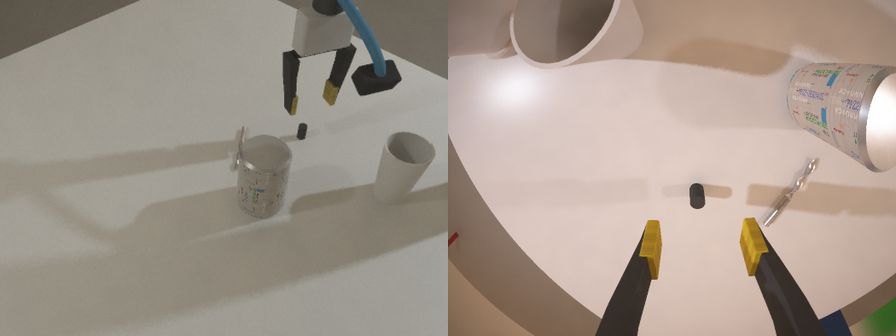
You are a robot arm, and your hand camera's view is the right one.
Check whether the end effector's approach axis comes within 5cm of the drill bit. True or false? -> False
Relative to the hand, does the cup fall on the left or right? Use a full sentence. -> In the photo, the cup is found to the left of the gripper.
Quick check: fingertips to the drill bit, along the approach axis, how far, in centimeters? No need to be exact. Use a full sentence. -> The axial distance from the jaws to the drill bit is 7cm.
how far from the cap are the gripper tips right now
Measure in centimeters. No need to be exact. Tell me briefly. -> Right now, the cap is 5cm from the gripper tips.
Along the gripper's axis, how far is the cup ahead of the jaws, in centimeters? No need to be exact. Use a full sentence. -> For the fingertips to be even with the cup, the arm must advance 3cm.
